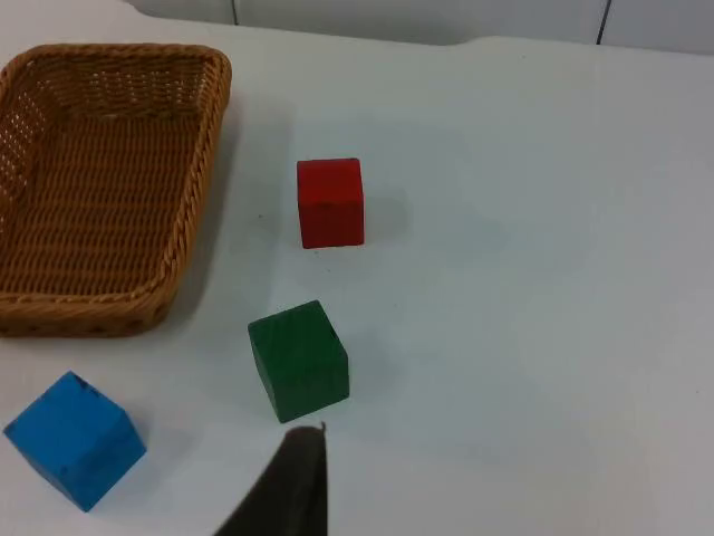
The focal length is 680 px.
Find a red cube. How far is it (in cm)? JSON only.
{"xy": [329, 202], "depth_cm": 49.7}
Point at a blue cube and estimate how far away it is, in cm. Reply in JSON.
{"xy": [75, 438], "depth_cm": 38.0}
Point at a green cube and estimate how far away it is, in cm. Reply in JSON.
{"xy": [298, 360], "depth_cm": 40.9}
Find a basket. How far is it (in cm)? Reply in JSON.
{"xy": [189, 222], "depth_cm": 46.4}
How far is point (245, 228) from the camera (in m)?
0.551
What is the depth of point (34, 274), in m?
0.509
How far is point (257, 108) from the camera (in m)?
0.653
